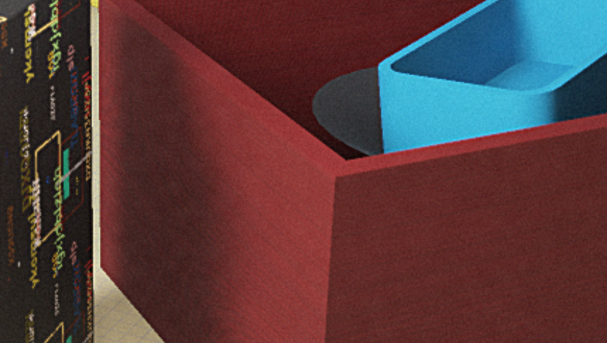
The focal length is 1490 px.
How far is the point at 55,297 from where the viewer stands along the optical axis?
72.3 centimetres

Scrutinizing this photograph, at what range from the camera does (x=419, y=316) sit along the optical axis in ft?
2.167

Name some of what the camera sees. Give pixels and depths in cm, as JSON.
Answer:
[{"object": "tray", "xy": [525, 58], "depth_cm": 88.3}]

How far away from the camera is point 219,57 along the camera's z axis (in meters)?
0.851

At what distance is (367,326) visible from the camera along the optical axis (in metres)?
0.648

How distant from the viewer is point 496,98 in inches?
28.27

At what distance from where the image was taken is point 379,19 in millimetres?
895
